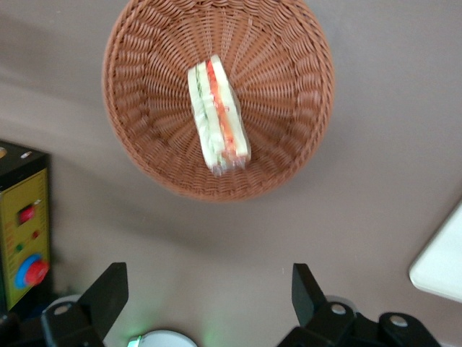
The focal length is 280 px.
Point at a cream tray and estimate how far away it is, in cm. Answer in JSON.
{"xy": [442, 260], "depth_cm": 48.4}
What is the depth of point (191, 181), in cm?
42.2
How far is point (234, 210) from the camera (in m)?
0.481
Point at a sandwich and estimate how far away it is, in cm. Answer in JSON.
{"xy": [217, 115], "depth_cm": 32.1}
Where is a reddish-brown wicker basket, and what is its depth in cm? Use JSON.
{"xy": [144, 108], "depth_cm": 41.0}
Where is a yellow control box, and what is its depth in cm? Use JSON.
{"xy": [25, 224], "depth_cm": 44.6}
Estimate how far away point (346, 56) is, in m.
0.370
